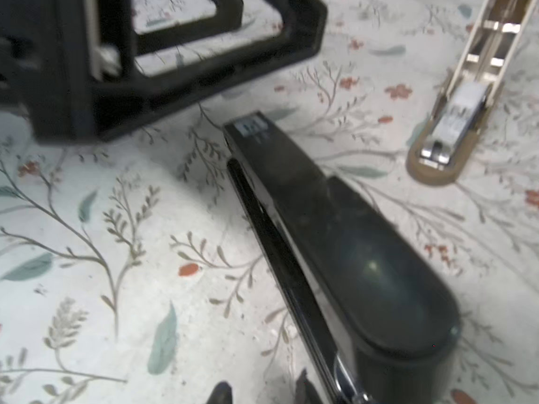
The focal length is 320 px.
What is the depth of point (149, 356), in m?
0.141
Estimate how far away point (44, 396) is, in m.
0.139
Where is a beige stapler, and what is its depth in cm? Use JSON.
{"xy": [442, 146], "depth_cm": 16.0}
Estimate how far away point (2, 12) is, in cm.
7.5
